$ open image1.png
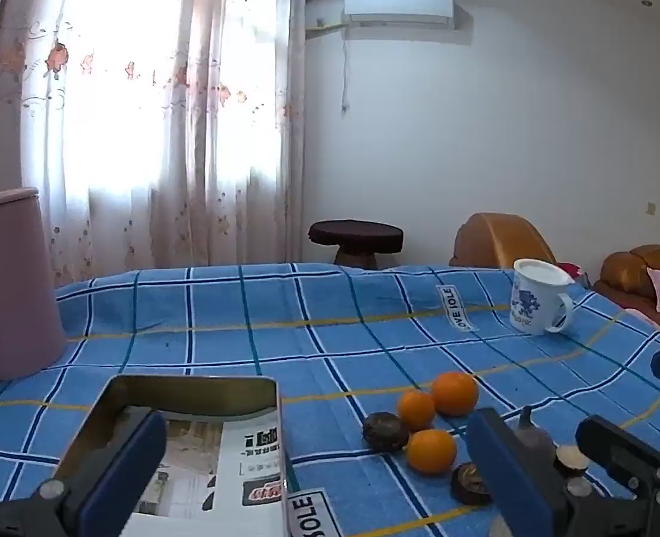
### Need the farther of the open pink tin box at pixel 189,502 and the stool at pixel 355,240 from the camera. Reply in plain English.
The stool is farther.

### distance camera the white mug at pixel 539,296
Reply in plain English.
It's roughly 47 centimeters from the lens.

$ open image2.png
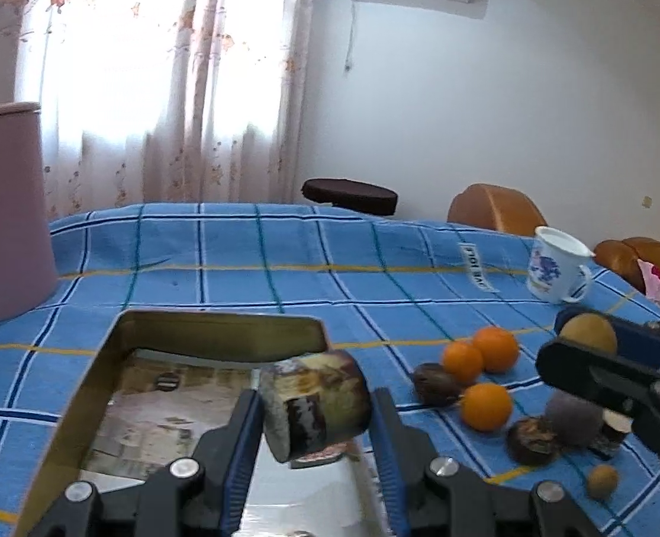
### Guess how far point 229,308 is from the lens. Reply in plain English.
The depth is 34 centimeters.

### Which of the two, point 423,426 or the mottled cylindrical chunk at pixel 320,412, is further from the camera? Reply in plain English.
Point 423,426, I'd say.

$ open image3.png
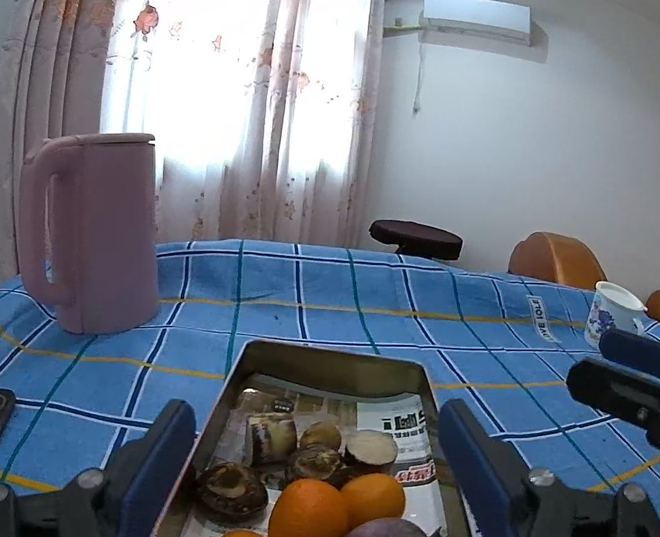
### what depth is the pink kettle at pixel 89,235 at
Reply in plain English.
31 centimeters, roughly.

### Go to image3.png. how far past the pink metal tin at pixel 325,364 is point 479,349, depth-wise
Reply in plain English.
Roughly 13 centimeters farther from the camera.

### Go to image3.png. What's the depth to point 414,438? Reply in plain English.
I'd say 25 centimeters.

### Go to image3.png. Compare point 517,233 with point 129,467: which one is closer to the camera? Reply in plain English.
Point 129,467, I think.

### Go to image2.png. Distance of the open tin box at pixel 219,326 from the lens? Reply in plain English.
Close to 24 centimeters.

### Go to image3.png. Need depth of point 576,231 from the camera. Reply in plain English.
Depth: 219 centimeters.

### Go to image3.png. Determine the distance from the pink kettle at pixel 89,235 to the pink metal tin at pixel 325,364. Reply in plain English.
It comes to 27 centimeters.

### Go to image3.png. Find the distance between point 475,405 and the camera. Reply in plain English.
It's about 30 centimeters away.

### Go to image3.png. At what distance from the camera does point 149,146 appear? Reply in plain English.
It's about 34 centimeters away.

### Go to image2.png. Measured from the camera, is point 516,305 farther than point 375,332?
yes

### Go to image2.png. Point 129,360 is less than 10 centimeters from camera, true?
no

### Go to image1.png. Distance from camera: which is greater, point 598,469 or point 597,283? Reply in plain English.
Point 597,283 is deeper.

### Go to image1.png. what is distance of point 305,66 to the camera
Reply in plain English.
I'd say 252 centimeters.

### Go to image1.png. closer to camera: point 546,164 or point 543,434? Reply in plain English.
Point 543,434 is nearer.

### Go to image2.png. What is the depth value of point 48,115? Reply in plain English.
The depth is 72 centimeters.

